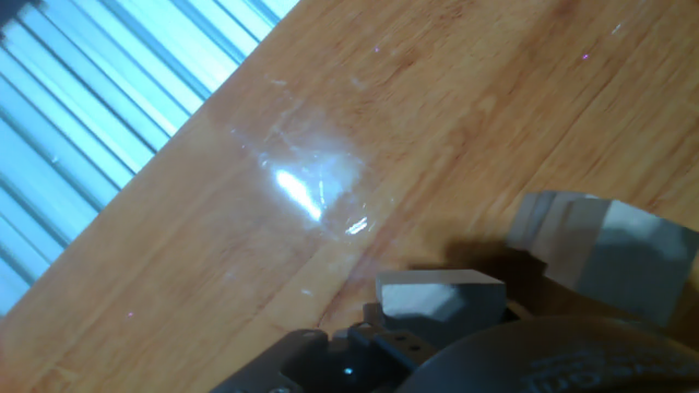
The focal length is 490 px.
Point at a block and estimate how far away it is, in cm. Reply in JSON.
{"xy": [623, 251], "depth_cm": 24.5}
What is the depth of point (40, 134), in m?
0.450
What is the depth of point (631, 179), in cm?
43.6
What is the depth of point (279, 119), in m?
0.443
